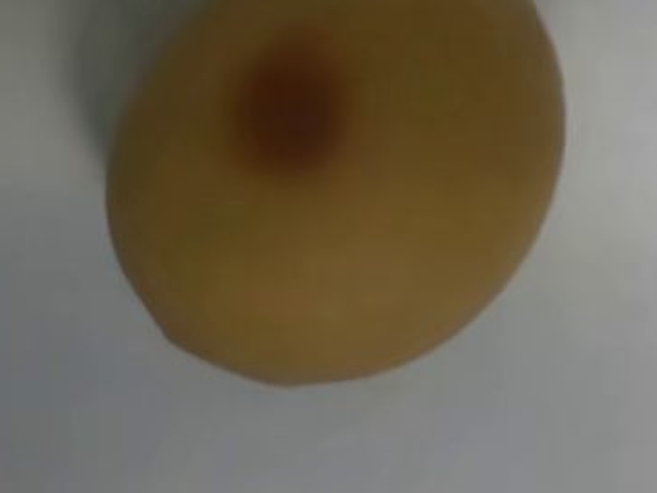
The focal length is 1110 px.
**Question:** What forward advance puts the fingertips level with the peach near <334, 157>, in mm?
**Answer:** 26 mm.

